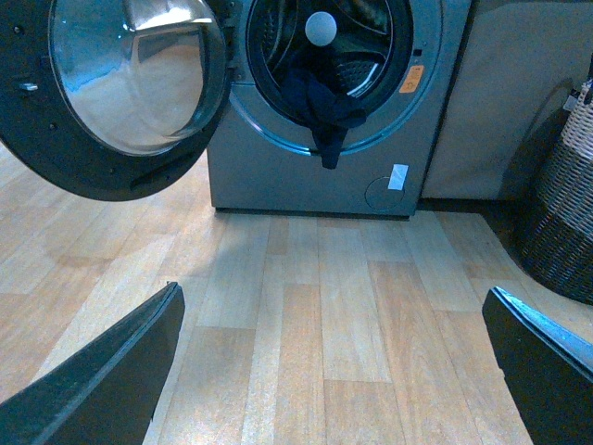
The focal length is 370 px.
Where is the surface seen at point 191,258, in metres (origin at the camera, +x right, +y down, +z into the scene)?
(-0.280, 0.081, 0.988)

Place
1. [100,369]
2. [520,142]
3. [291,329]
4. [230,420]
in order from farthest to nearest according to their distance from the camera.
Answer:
[520,142] → [291,329] → [230,420] → [100,369]

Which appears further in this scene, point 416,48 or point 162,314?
point 416,48

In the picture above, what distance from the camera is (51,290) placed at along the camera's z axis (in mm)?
867

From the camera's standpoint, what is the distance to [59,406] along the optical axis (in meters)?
0.060

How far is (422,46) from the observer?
87.1cm

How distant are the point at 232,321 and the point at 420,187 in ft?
2.197

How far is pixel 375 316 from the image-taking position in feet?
2.799

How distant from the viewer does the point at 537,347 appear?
3.19 inches

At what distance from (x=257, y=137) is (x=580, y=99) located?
798mm

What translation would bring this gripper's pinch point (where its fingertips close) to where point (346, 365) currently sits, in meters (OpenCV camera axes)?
(0.092, 0.258, 0.636)

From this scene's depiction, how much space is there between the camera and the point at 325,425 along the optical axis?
63.5cm

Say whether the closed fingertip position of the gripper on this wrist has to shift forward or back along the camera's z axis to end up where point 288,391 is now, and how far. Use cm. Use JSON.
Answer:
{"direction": "forward", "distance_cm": 58.2}

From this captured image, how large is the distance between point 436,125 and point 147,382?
1048mm

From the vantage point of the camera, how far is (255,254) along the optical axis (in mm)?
1015

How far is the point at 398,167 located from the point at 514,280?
1.431 ft

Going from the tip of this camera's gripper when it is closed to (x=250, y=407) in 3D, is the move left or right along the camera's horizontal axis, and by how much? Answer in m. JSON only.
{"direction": "left", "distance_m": 0.091}

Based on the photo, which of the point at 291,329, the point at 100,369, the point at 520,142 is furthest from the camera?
the point at 520,142

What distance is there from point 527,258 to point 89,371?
3.858 feet

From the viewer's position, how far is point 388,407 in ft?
2.186

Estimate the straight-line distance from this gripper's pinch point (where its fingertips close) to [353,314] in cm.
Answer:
78.4

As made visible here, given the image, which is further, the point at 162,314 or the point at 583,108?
the point at 583,108

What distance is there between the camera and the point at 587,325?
0.871m

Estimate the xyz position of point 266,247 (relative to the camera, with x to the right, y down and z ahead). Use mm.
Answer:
(-83, 57, 1041)

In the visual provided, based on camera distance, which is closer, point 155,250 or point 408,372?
point 408,372

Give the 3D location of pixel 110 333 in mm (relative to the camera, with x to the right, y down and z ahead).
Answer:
(-40, 23, 79)

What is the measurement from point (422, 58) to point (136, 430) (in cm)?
98.3
